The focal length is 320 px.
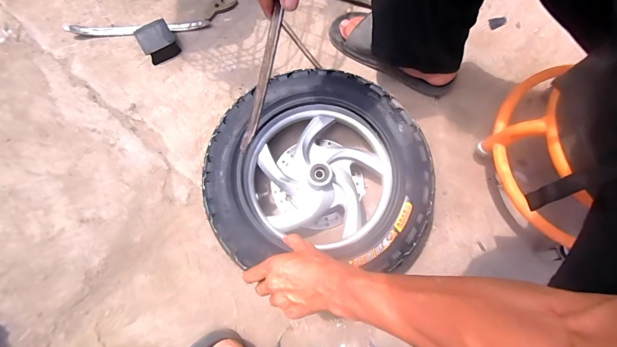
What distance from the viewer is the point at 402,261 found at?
502 mm

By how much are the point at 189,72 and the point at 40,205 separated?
37.6cm

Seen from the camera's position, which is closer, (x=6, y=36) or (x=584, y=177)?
(x=584, y=177)

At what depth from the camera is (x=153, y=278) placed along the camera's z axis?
1.895ft

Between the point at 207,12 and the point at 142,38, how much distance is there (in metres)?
0.15

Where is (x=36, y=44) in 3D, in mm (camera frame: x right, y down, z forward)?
(-582, -276, 680)

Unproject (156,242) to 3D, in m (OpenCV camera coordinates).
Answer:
(-0.282, 0.128, 0.590)

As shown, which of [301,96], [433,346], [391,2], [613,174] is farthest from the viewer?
[301,96]

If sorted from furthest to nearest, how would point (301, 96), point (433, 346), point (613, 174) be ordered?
1. point (301, 96)
2. point (613, 174)
3. point (433, 346)

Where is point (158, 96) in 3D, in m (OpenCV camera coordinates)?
(-0.308, -0.157, 0.652)

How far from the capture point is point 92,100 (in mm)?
646

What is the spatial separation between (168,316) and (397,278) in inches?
17.08

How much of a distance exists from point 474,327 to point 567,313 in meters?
0.07

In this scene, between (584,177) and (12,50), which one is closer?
(584,177)

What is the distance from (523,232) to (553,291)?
394mm

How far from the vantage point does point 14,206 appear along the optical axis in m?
0.59

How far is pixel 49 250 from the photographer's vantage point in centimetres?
58.2

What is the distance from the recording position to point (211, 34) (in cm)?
68.3

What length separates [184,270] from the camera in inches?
22.99

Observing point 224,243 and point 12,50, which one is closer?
point 224,243

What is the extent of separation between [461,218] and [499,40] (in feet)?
1.35

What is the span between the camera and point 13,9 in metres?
0.69

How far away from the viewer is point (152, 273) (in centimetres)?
57.9
